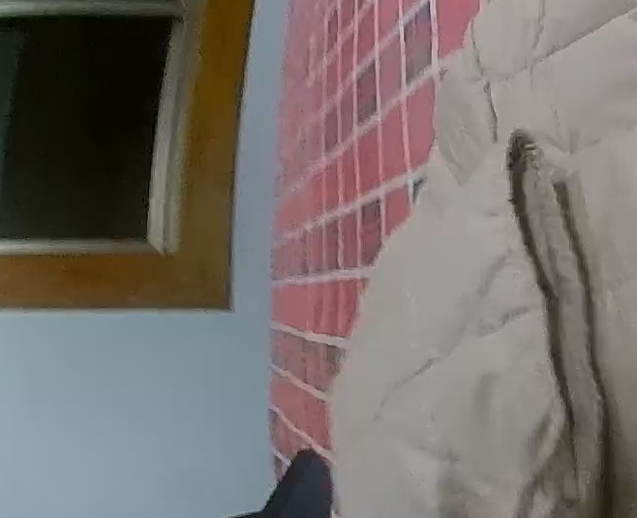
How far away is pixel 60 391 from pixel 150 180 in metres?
0.565

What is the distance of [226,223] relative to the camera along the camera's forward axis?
4.848ft

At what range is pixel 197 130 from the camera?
149.1 cm

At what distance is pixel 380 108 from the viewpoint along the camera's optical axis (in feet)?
1.302

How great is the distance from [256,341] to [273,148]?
482mm

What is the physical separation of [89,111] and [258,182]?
0.525 meters

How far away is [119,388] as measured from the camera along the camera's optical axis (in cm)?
135.2

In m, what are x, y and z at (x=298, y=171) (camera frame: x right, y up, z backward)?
(-0.024, 0.093, -0.642)

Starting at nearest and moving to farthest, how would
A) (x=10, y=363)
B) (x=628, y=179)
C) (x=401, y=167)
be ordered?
(x=628, y=179) < (x=401, y=167) < (x=10, y=363)

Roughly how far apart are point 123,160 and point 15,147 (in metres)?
0.324

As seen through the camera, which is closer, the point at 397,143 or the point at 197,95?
the point at 397,143

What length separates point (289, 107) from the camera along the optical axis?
28.58 inches

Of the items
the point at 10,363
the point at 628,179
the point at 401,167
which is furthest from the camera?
the point at 10,363

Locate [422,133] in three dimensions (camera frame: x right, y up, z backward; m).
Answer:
(0.056, 0.071, -0.325)

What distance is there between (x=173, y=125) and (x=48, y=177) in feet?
1.186

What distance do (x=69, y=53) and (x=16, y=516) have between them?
116.5cm

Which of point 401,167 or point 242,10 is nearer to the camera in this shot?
point 401,167

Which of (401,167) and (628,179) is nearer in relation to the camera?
(628,179)

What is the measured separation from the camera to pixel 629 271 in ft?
0.458

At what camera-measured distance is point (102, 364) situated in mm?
1354

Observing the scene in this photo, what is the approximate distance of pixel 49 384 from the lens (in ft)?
4.290

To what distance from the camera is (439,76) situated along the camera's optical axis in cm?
30.9

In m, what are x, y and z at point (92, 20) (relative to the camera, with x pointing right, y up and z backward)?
(-0.681, 0.661, -1.515)
